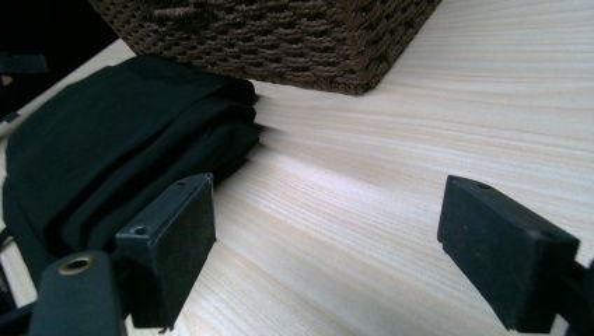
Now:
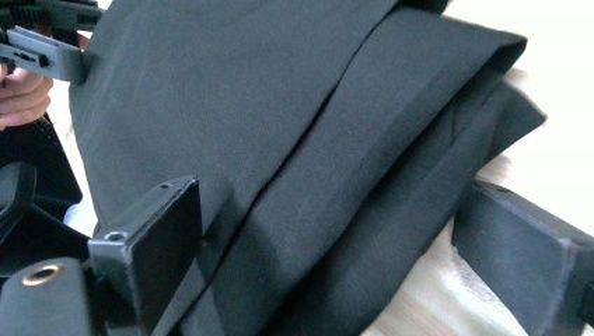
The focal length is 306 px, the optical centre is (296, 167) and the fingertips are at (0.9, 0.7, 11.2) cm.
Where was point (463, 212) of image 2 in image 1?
[223, 167]
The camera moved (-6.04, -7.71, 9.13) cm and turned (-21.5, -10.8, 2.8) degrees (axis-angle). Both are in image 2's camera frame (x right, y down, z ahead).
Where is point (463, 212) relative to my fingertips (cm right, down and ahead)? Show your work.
Match in image 1: (223, 167)
Lens distortion: small
Corrected for the turn = (223, 167) rotated by (21.5, 10.8, -2.8) degrees = (277, 50)
Parallax in x = 277 - 463 = -186 px
Pixels from centre = 277 - 296 = -19 px
Depth = (focal length * move right - pixels from centre * move ahead) / parallax = (306 * (-6.04) - (-19) * 9.13) / (-186) = (-1848.24 - (-173.47)) / (-186) = -1674.77 / (-186) = 9.0 cm
Right of the camera = (x - centre x) * depth / focal length = (463 - 296) * 9.0 / 306 = 4.9 cm
Down from the camera = (y - centre y) * depth / focal length = (212 - 167) * 9.0 / 306 = 1.3 cm
Offset = (right, down, depth) - fingertips = (4.9, 1.3, 9.0) - (0.9, 0.7, 11.2) = (4.0, 0.6, -2.2) cm
Between the fingers? maybe
